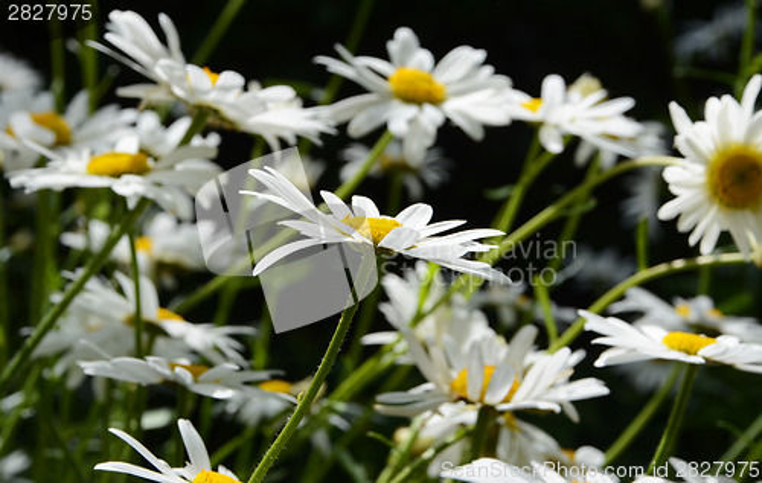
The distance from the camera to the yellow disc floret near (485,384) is 0.357 m.
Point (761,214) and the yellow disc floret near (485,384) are 0.089 m apart.
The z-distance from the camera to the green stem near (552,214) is 0.411 m.
